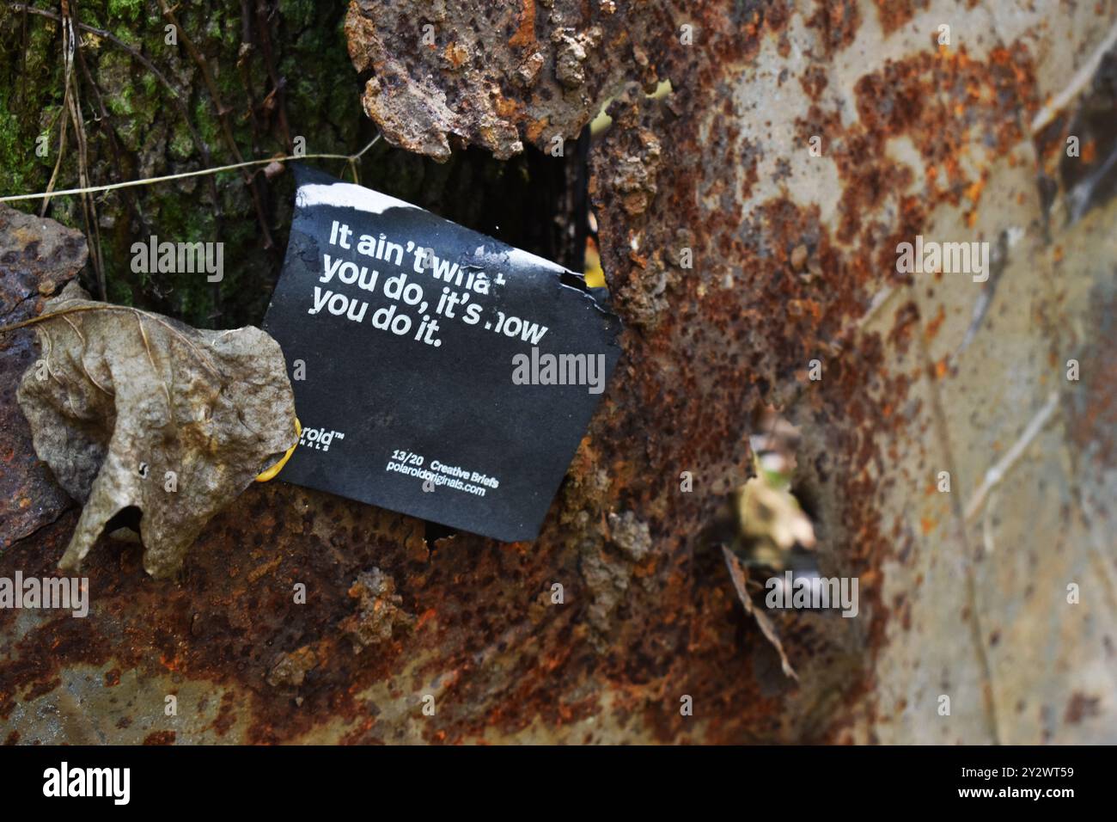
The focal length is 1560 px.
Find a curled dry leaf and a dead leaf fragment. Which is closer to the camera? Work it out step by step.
Curled dry leaf: at (754, 610), depth ≈ 56.2 cm
Dead leaf fragment: at (151, 420), depth ≈ 44.7 cm
Comparison: 44.7 < 56.2
Answer: dead leaf fragment
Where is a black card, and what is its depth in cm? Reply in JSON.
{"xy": [435, 360], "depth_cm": 49.0}
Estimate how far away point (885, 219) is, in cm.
57.1
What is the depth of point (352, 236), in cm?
47.9
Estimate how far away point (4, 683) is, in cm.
46.6
